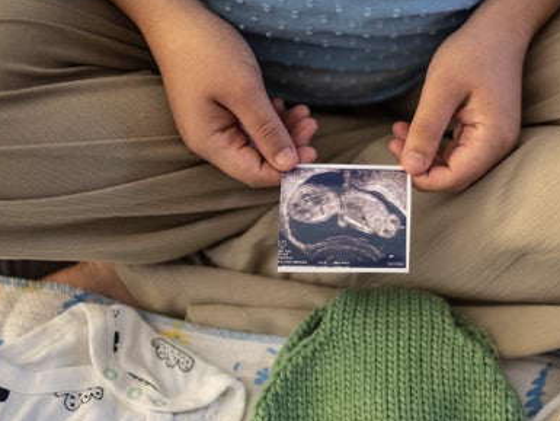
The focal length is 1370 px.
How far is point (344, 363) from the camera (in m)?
1.110
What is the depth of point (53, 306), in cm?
115.7
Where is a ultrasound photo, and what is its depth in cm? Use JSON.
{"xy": [345, 219], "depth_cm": 105.9}
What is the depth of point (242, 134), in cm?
108.8
